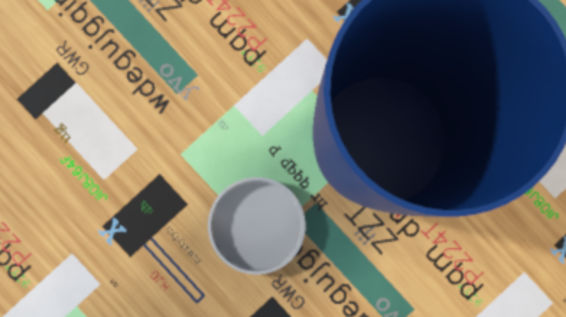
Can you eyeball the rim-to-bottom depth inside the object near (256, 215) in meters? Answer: 0.01 m
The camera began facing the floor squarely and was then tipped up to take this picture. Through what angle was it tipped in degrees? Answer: 5°
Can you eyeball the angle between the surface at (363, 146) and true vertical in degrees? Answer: 90°
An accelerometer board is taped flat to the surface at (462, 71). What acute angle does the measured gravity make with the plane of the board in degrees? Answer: 3°
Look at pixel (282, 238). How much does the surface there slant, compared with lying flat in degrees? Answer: 0°
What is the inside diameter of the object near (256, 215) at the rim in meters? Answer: 0.05 m
